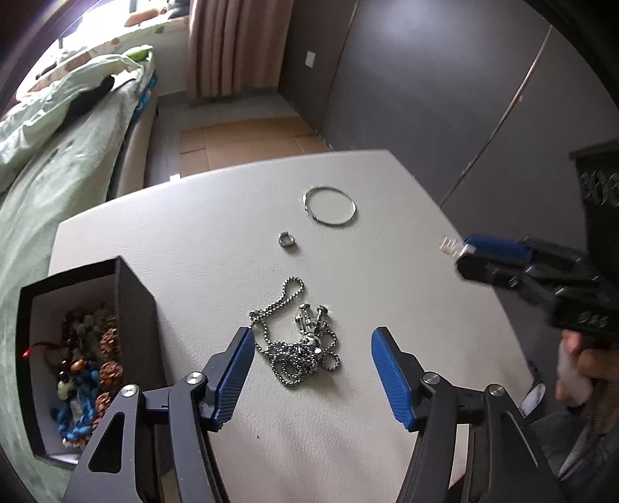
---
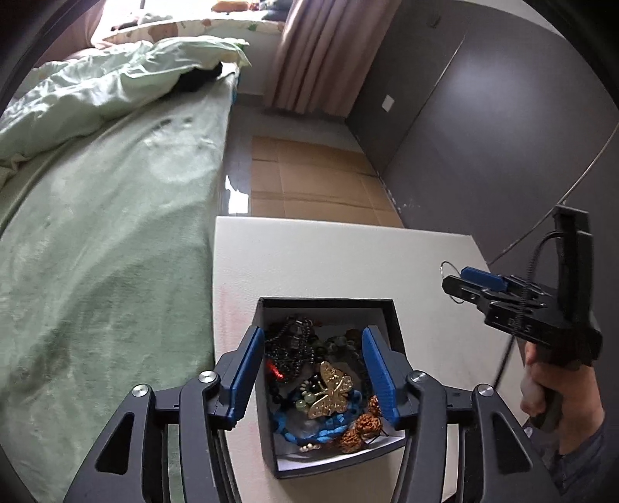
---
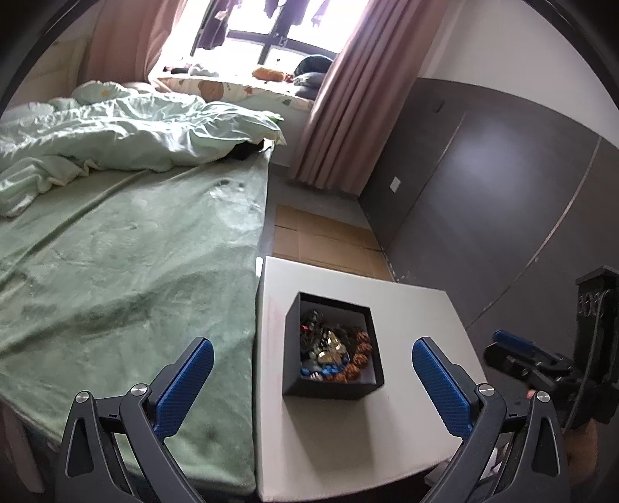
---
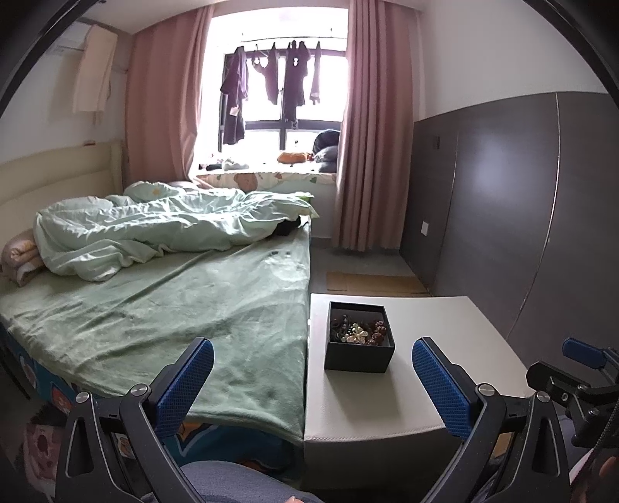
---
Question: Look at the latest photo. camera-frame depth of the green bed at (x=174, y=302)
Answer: 19.2 inches.

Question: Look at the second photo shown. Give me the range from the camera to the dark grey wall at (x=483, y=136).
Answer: 23.0 inches.

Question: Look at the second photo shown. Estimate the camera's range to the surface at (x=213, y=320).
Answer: 7.4 inches.

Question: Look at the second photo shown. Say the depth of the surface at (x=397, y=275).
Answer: 10.9 inches.

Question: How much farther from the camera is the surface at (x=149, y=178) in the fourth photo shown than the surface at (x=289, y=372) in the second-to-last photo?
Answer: 58.3 inches.

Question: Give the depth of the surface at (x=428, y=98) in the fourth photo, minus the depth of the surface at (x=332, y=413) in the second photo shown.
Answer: 47.1 inches.

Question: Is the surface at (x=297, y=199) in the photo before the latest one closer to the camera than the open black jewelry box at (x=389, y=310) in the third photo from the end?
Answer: No.

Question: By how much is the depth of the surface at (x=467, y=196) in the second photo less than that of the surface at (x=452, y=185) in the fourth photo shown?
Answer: 17.4 inches.

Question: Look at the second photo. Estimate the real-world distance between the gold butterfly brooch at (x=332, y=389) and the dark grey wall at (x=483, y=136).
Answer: 36.6 inches.

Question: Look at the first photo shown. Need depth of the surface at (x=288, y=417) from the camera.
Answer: 5.1 inches.

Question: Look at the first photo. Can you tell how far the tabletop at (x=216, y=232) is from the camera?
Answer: 7.4 inches.

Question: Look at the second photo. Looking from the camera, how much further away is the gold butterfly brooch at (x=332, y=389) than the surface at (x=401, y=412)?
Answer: 3.4 inches.

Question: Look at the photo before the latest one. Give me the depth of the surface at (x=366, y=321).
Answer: 12.5 inches.

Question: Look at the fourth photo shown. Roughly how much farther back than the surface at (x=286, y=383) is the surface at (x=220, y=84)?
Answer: 64.5 inches.

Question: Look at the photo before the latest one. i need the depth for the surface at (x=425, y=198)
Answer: 44.9 inches.

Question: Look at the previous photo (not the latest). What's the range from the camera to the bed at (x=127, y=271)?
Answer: 10.8 inches.

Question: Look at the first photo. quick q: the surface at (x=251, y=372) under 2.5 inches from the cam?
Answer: No.

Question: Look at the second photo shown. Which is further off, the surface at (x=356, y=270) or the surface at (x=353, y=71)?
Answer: The surface at (x=353, y=71).

